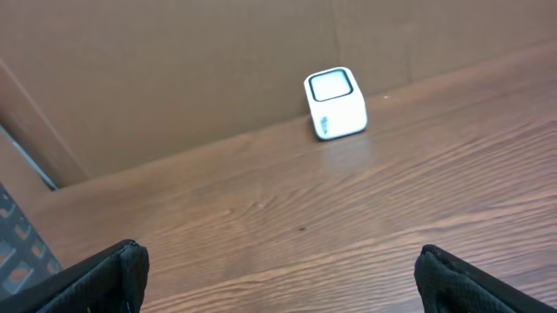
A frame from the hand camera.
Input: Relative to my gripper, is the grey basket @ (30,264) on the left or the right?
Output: left
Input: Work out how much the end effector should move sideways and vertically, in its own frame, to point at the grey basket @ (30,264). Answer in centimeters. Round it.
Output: 20 left, 11 down
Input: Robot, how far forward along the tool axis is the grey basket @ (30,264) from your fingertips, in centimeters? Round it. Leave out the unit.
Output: 9
